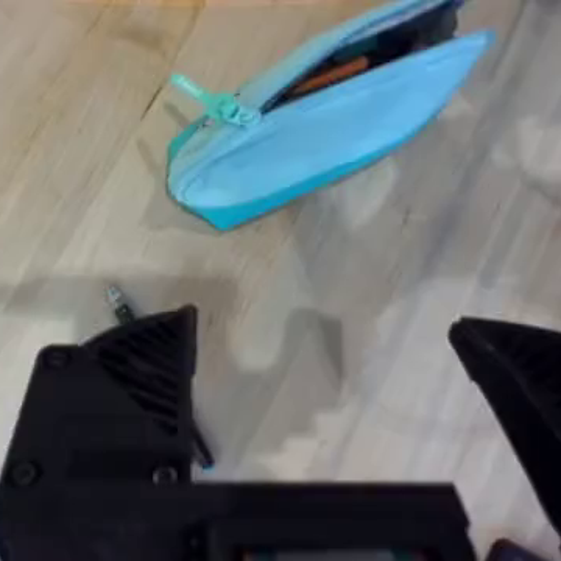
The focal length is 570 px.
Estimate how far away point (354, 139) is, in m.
0.367
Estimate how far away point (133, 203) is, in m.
0.412
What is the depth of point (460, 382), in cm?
42.9
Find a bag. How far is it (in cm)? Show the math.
Pixel: (343, 102)
Opposite edges: (169, 163), (475, 61)
Apparent span = √((475 - 169)² + (163 - 61)²) = 323 px
Physical span ≈ 20.7 cm
Depth = focal length × physical span / apparent span = 570 × 20.7 / 323 = 36.5 cm
